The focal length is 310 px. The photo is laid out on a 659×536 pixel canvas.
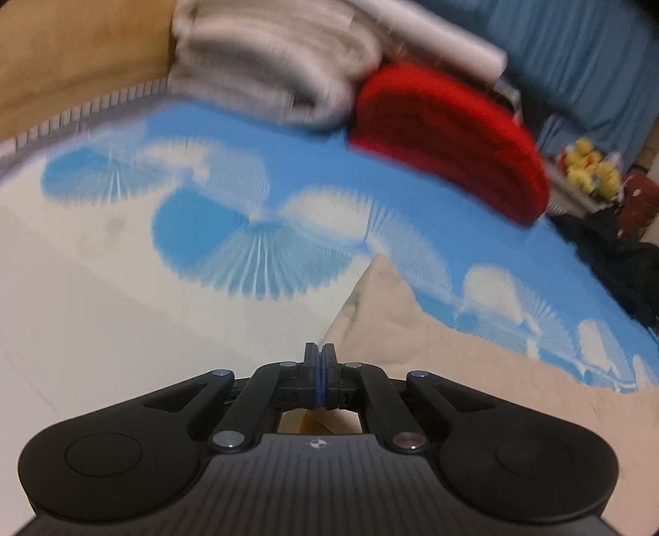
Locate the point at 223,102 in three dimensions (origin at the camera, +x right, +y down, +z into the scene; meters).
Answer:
(-0.273, -0.483, 0.734)

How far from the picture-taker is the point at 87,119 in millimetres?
531

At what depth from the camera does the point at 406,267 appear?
1.428ft

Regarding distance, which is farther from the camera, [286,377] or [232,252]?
[232,252]

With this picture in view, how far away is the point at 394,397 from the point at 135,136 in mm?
687

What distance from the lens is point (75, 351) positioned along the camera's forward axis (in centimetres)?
21.1

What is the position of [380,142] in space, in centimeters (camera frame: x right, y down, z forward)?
(15.5, -34.2, 73.3)

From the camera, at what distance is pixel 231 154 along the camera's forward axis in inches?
21.38

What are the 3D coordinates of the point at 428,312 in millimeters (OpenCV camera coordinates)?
(140, 49, 379)

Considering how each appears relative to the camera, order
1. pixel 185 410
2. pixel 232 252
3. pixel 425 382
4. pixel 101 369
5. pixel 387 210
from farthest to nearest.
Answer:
1. pixel 387 210
2. pixel 232 252
3. pixel 101 369
4. pixel 425 382
5. pixel 185 410

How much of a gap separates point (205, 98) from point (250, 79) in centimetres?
15.9

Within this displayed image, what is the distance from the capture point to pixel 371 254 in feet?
1.43

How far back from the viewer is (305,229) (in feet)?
1.43

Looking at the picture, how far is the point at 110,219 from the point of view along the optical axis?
0.34m

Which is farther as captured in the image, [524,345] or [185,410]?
[524,345]

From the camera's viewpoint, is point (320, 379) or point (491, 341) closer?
point (320, 379)

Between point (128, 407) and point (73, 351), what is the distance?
236 mm

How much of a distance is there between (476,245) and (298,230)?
365 mm

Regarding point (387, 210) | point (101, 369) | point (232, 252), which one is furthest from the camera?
point (387, 210)

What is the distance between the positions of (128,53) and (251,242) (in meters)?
0.76

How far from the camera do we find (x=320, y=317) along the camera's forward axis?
0.33 metres

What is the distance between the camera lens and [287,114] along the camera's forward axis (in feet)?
2.28

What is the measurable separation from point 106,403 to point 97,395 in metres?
0.01
